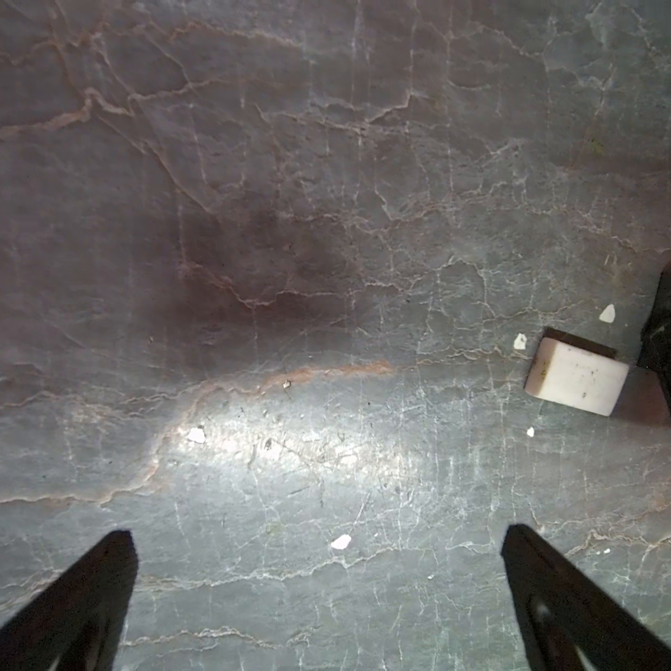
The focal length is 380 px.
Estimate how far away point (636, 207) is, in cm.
17.0
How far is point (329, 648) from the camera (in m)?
0.18
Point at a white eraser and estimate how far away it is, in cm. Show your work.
Location: (575, 378)
Edges: (567, 405), (585, 351)
Size in the image = √((585 - 567)² + (405 - 351)²) = 57 px
True size ≈ 2.4 cm
Depth = focal length × true size / size in the image = 380 × 2.4 / 57 = 16.0 cm
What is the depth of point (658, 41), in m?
0.16
